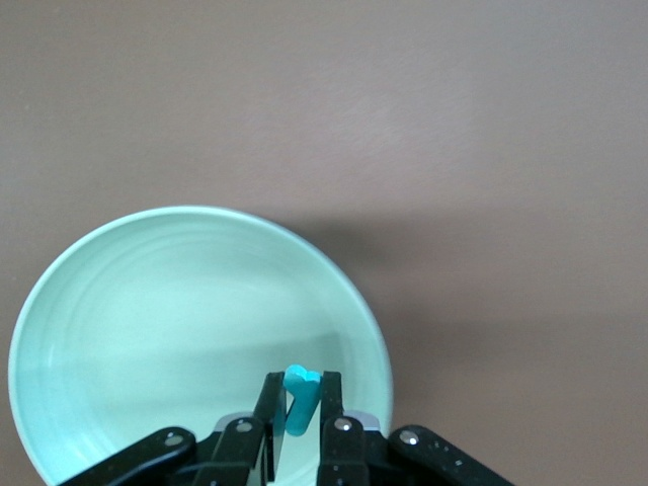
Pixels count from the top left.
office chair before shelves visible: false
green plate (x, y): column 122, row 334
